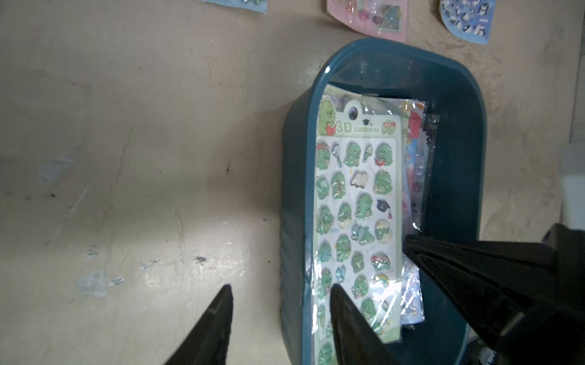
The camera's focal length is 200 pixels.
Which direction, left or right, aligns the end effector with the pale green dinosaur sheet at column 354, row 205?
Right
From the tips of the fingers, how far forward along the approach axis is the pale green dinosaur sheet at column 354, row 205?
8.0 cm
